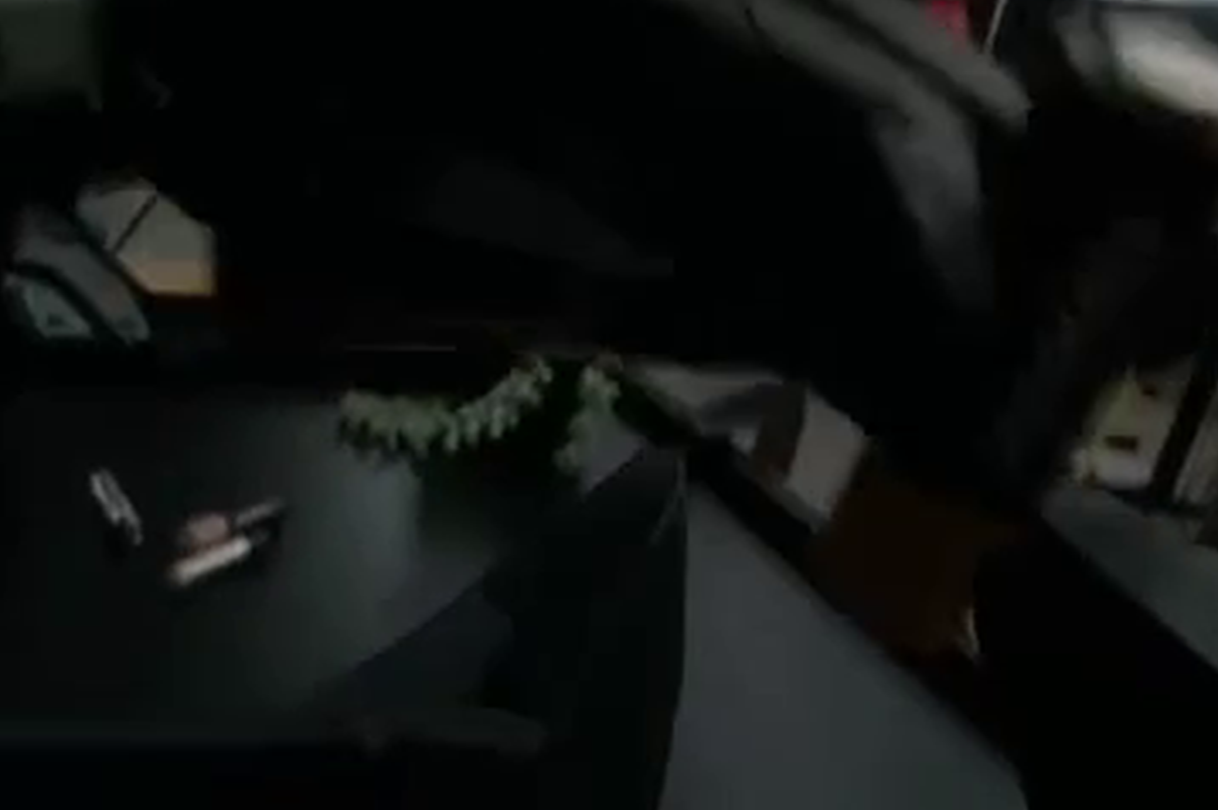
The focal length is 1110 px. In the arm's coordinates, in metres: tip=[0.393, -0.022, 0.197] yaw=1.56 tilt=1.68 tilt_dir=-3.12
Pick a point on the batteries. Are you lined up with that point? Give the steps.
Batteries: at (199, 529)
Where the gripper would land if lowered straight down: (817, 479)
Error right in the picture ≈ -0.161 m
Error up in the picture ≈ 0.287 m (as if seen from straight overhead; perspective puts the point's pixel below the landing spot)
Picture right, in the arm's axes = (cos(yaw), sin(yaw)) = (cos(1.56), sin(1.56)) = (0.011, 1.000)
Picture up, in the arm's axes = (-sin(yaw), cos(yaw)) = (-1.000, 0.011)
Move = error right · picture right + error up · picture up = -0.161 · (0.011, 1.000) + 0.287 · (-1.000, 0.011) = (-0.289, -0.158) m
Goal = tip + move = (0.393, -0.022) + (-0.289, -0.158) = (0.104, -0.180) m
Distance to move = √((-0.289)² + (-0.158)²) = 0.329 m
Lined up (within 0.02 m)? 0.329 ≥ 0.02, so no
